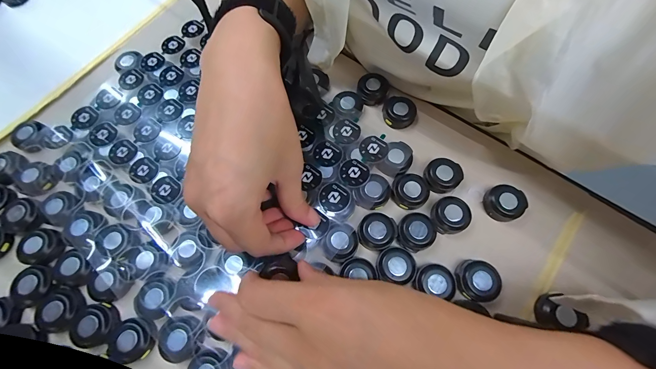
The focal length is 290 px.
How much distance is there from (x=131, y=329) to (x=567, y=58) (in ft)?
1.047

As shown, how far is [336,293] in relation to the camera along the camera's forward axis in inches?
5.46

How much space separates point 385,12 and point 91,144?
27.9 cm

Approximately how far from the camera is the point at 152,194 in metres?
0.240

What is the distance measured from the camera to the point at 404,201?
241mm

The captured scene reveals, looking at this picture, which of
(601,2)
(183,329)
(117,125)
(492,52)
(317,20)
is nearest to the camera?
(601,2)

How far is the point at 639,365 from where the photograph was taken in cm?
10.6

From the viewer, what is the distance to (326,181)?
24.0 cm

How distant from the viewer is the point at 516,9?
14.4 cm

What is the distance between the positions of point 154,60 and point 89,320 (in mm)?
237

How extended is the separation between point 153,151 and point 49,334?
0.155m

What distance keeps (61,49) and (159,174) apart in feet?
1.037

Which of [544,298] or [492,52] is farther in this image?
[544,298]

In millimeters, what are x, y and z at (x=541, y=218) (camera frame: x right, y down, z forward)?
(176, 28, 235)

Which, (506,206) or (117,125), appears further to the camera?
(117,125)

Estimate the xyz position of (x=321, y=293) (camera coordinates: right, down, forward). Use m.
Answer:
(-0.003, 0.053, 0.140)

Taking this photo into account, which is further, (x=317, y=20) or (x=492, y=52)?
(x=317, y=20)

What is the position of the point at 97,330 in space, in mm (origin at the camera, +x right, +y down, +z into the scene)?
(-166, 105, 206)

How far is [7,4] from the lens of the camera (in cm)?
33.6

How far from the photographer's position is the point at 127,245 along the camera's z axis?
226mm

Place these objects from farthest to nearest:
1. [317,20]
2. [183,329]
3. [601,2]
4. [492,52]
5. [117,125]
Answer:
[117,125] → [317,20] → [183,329] → [492,52] → [601,2]

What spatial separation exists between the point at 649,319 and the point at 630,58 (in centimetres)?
12.9

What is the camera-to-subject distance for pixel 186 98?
271mm
